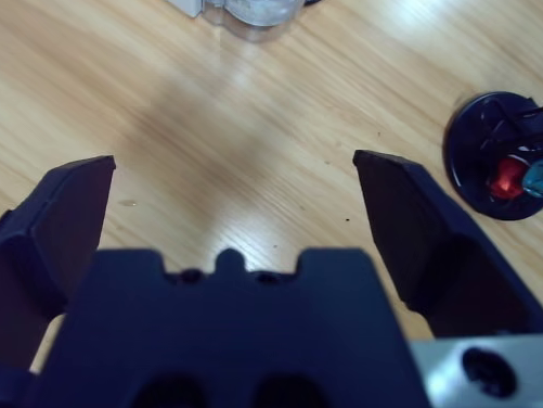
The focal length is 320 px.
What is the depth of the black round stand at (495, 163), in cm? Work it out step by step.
True size ≈ 10.8 cm
Endpoints: (492, 216), (501, 92)
Apparent size = √((501 − 492)² + (216 − 92)²) = 124 px
Distance from the camera = focal length × true size ÷ apparent size = 320 × 10.8 ÷ 124 = 27.9 cm
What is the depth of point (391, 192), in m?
0.098
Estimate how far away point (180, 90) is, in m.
0.264
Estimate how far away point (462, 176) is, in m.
0.269
